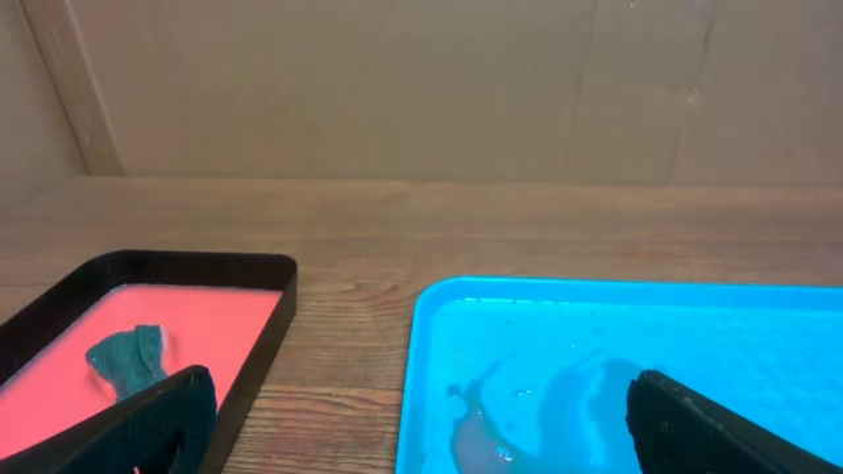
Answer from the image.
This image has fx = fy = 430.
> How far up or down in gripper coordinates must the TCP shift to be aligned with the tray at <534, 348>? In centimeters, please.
The gripper should go 14.6 centimeters down.
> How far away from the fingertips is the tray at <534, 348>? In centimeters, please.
It measures 25.1 centimeters.
